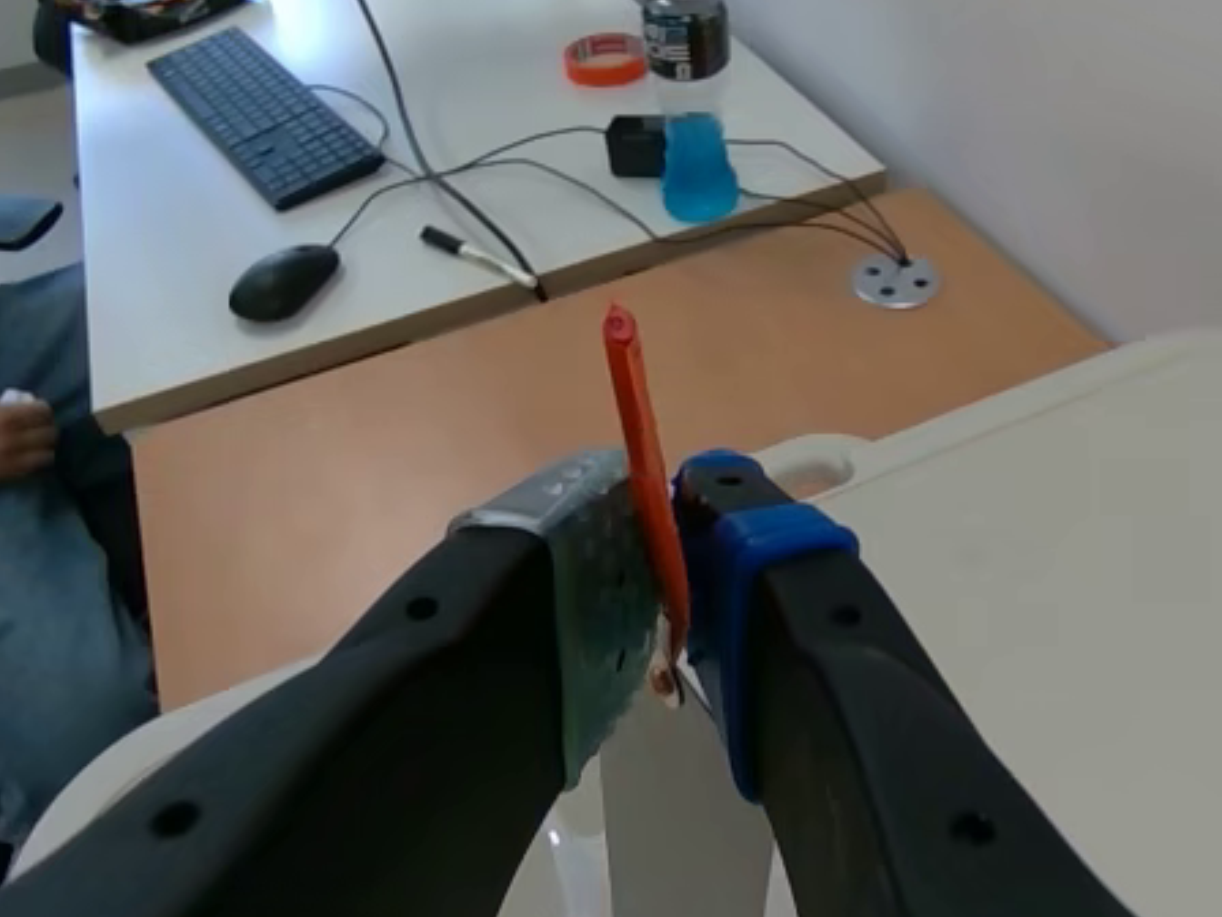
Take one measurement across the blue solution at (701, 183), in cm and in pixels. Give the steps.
Real size ≈ 9.0 cm
Opposite edges: (701, 115), (701, 222)
Size in the image = 222 − 115 = 107 px
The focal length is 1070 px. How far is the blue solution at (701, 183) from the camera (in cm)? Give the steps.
Depth = focal length × real size / size in the image = 1070 × 9.0 / 107 = 90.0 cm
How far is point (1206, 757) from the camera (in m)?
0.35
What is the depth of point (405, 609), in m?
0.09
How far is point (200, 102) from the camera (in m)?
1.11
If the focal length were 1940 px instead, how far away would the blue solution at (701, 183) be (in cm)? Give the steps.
Depth = focal length × real size / size in the image = 1940 × 9.0 / 107 = 163.2 cm
